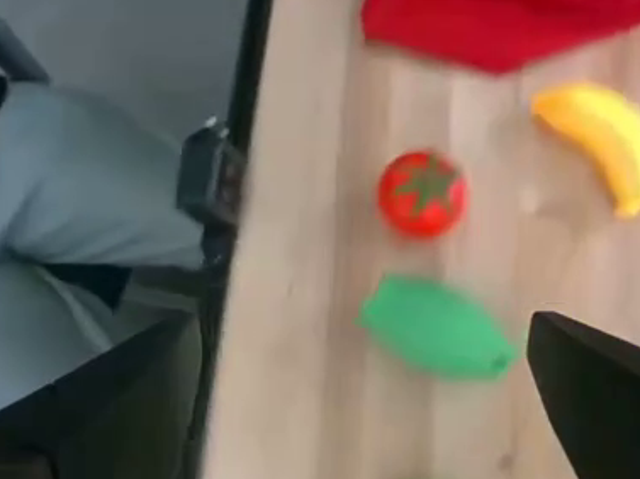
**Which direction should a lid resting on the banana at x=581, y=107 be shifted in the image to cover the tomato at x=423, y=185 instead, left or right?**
left

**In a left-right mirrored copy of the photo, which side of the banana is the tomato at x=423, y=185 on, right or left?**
right

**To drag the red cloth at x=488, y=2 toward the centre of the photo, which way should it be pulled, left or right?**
left

